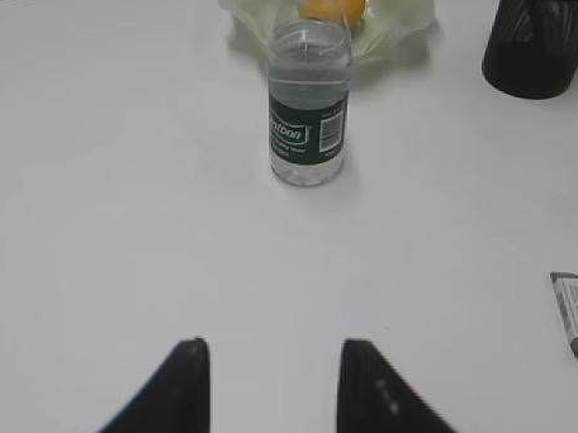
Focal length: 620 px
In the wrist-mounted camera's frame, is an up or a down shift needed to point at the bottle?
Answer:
up
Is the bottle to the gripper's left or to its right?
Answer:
right
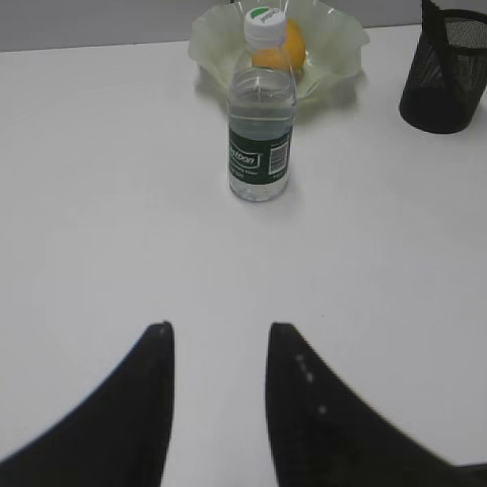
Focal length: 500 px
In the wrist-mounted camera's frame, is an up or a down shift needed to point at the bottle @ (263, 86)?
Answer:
up
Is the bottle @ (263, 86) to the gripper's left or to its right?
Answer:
right
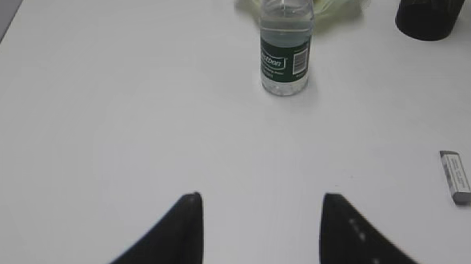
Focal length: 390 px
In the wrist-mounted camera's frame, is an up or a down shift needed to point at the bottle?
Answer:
up
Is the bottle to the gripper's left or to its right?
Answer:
right
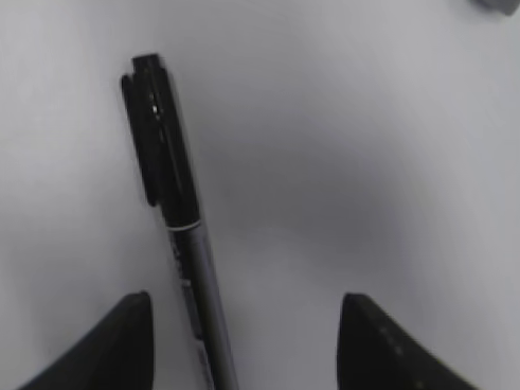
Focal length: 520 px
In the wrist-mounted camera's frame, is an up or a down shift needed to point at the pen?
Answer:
up
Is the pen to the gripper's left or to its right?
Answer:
left
